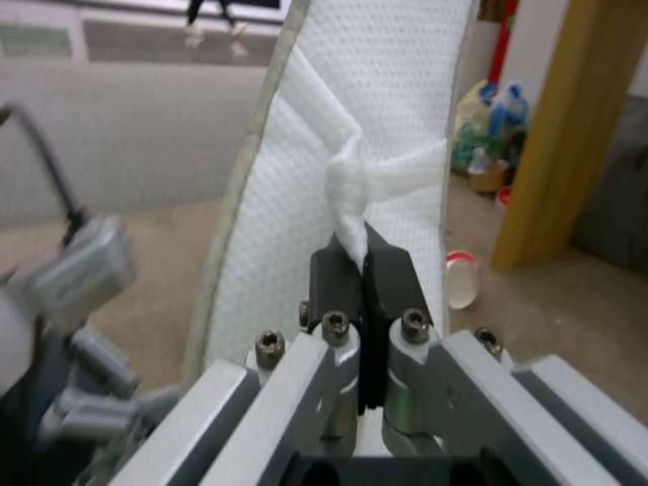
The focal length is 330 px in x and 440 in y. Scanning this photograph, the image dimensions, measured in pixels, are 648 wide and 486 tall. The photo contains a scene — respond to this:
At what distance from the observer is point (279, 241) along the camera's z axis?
14.8 centimetres

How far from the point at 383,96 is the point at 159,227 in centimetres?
90.7

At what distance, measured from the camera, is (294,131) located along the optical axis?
0.151 m

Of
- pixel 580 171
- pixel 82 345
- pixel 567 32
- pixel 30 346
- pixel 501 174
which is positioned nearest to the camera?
pixel 30 346

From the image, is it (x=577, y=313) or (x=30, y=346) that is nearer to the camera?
(x=30, y=346)

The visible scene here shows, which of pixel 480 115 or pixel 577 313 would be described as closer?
pixel 577 313

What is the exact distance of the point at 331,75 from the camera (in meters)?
0.153

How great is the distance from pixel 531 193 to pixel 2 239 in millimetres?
1294

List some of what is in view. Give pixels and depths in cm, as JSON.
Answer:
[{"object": "red cup", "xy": [462, 279], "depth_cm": 76.4}]

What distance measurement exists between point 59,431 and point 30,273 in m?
0.054

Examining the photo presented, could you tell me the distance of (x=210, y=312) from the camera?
0.470 ft

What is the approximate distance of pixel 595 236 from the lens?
1.030 metres

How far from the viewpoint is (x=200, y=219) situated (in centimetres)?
97.5

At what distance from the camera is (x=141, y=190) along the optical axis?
3.074ft

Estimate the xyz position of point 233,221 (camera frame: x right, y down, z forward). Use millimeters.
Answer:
(-40, -7, 146)

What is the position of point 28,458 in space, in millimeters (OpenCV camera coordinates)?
(-129, 70, 141)

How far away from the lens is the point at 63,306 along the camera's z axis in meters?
0.144

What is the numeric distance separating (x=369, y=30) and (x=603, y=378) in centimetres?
79.9
